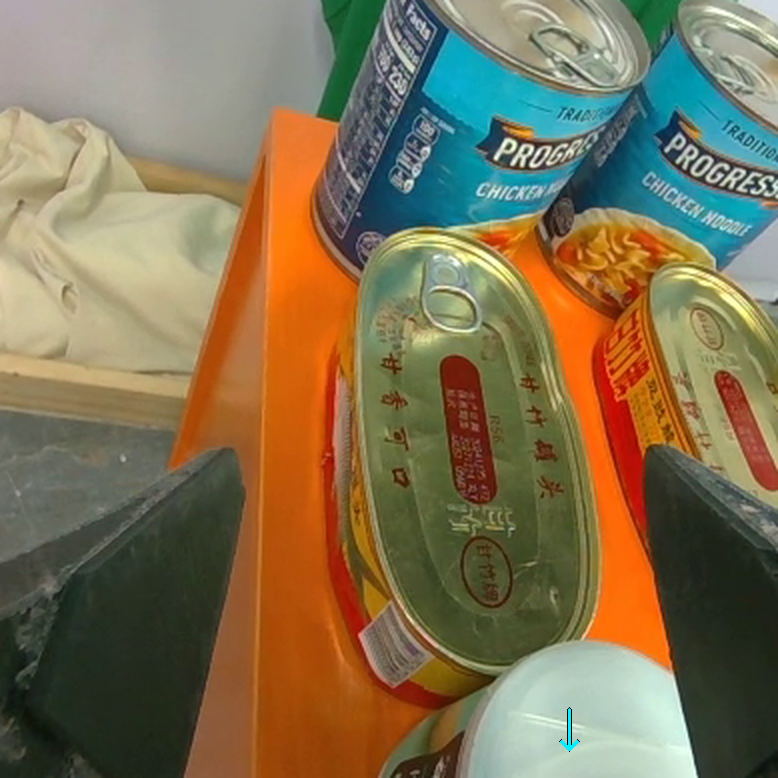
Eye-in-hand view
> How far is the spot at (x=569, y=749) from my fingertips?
Around 6 cm
